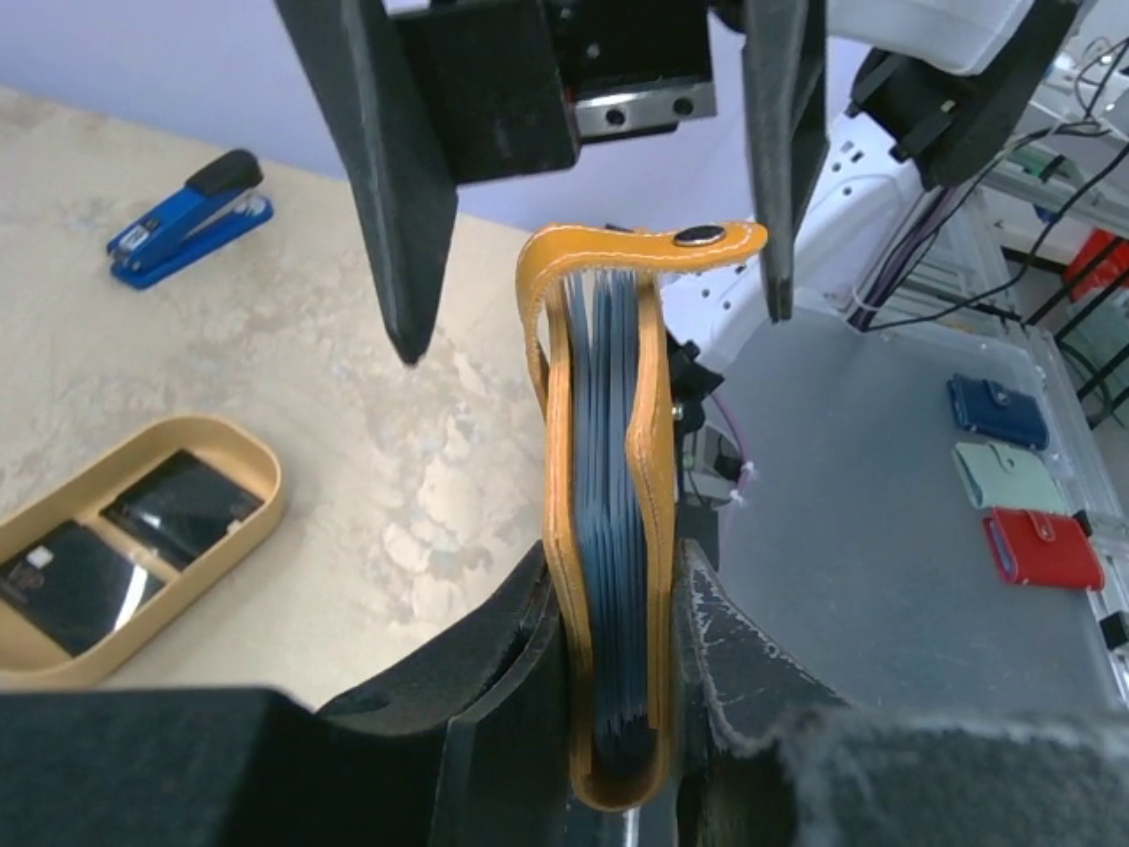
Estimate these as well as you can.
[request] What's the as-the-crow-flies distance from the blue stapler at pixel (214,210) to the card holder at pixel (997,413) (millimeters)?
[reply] 801
